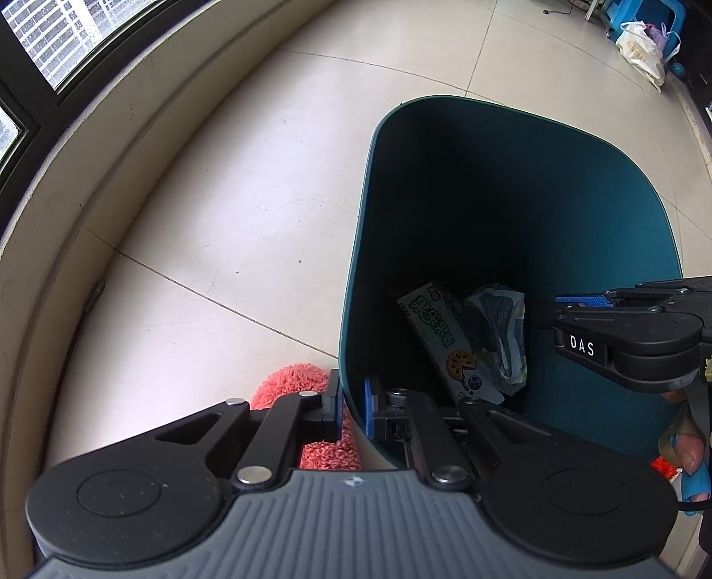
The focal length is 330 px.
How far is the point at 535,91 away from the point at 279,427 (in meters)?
0.792

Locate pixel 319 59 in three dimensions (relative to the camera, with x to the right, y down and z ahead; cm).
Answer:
(-5.7, -47.9, 54.9)

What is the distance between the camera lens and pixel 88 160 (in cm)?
33.6

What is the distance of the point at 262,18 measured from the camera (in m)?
0.507

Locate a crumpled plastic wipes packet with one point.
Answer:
(500, 329)

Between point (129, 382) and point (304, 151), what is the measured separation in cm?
40.2

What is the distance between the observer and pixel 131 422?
0.331 metres

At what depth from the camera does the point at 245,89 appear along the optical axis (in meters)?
0.519

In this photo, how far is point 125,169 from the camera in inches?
15.68

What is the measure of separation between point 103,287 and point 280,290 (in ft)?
0.904

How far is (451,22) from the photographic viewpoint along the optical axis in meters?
0.643

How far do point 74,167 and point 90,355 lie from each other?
26.4 cm

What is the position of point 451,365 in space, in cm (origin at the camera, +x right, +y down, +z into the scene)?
(10.1, 6.7, 31.0)

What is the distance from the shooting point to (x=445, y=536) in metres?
0.044

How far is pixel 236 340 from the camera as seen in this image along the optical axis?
36.5 cm

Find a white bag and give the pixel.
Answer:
(641,48)

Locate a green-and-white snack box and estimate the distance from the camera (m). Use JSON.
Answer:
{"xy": [438, 336], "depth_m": 0.319}

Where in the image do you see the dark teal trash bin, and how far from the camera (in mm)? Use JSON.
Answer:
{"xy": [511, 187], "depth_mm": 219}

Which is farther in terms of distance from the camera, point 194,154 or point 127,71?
point 194,154

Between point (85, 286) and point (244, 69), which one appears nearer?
point (85, 286)

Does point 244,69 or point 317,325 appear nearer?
point 317,325
